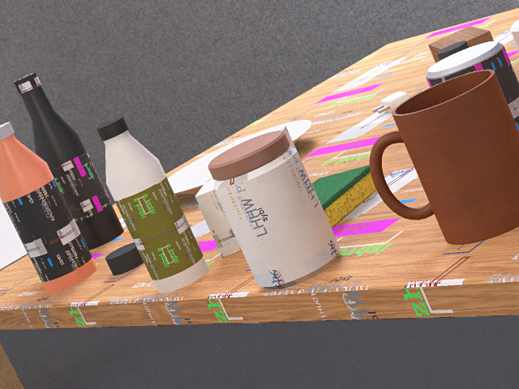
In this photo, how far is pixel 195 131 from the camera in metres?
5.219

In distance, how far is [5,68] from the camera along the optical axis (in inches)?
233.10

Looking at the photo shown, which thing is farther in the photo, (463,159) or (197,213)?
(197,213)

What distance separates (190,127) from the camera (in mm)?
5228

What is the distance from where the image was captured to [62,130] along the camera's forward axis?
1654mm

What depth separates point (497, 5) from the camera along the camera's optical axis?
3.992m

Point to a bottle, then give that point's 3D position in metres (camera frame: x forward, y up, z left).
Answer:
(150,210), at (1.278, -0.015, 0.105)

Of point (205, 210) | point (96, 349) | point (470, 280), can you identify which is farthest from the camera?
point (96, 349)

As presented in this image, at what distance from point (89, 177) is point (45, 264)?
0.183m

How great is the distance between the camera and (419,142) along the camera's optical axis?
1026mm

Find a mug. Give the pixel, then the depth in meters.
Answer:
(458,157), 1.014 meters

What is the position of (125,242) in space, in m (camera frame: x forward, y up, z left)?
(1.627, -0.059, 0.165)

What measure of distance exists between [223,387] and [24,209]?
179.1cm

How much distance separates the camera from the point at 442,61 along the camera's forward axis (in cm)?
120.1

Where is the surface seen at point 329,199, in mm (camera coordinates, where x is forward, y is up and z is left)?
(1267, -5, -67)

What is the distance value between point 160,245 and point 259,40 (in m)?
3.515

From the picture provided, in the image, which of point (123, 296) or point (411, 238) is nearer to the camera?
point (411, 238)

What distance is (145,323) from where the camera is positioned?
133.1 centimetres

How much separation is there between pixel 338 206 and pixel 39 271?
42.5 cm
